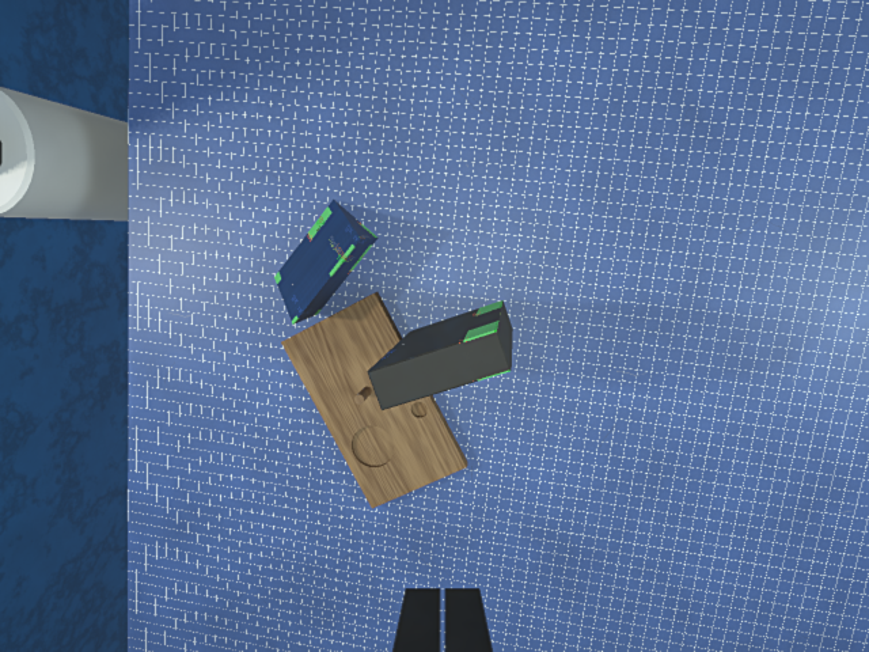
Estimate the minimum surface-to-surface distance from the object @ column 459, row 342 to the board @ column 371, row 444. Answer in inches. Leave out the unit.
0.2
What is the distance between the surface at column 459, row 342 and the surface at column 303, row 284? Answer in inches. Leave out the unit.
5.5
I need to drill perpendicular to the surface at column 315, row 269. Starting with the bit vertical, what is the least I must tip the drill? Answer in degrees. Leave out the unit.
48
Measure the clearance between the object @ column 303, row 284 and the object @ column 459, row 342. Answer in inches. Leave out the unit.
2.2
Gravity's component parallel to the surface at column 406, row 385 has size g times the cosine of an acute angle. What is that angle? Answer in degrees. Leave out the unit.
90
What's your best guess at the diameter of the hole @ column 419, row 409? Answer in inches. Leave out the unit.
0.4
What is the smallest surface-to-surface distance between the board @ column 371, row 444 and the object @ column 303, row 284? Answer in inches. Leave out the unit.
0.2
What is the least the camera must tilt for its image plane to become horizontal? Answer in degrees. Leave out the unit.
13
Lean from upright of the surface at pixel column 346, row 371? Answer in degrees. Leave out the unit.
90
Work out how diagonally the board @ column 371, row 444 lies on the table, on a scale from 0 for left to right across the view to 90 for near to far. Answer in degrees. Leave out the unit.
62
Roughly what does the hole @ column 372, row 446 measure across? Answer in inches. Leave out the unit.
1.2
